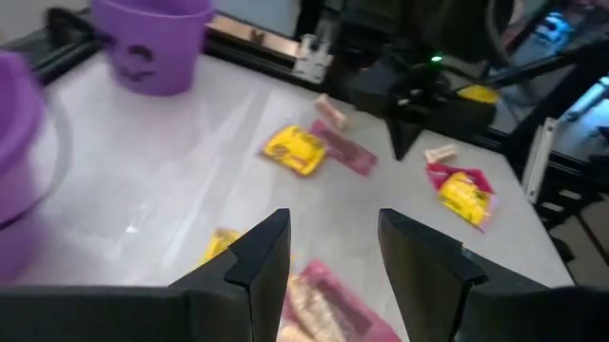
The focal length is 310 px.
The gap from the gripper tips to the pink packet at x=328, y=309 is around 0.199 m.
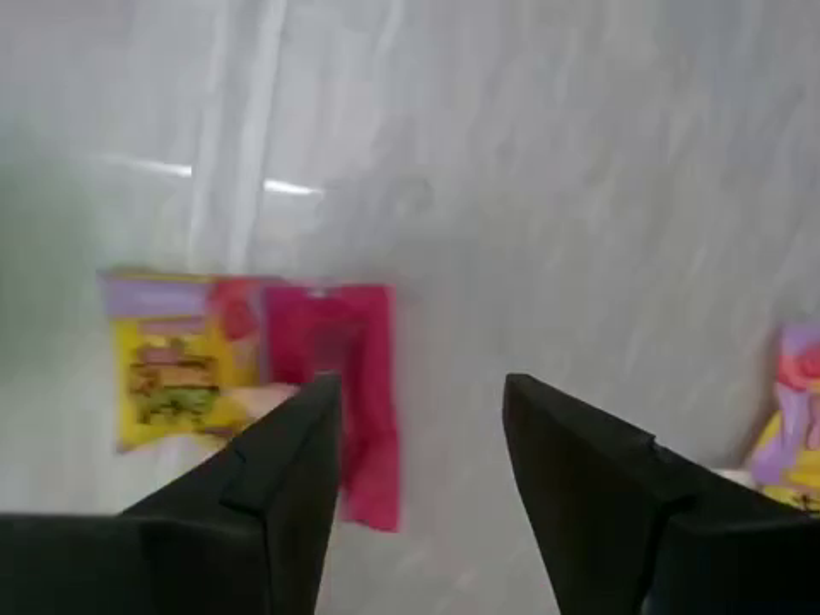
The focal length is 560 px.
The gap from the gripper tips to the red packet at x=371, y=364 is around 0.126 m.
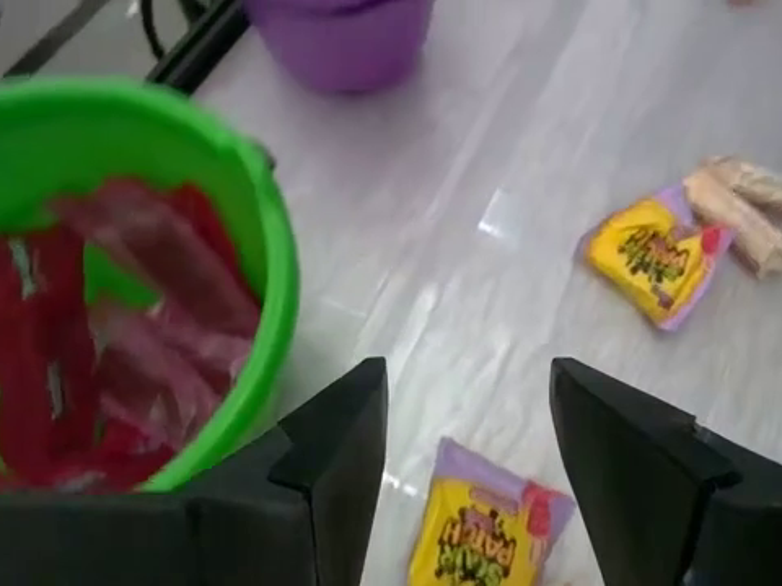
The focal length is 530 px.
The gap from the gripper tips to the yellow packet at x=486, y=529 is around 0.160 m.
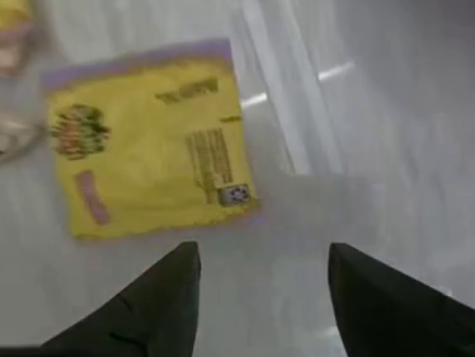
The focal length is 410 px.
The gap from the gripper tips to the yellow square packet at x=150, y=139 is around 0.080 m.
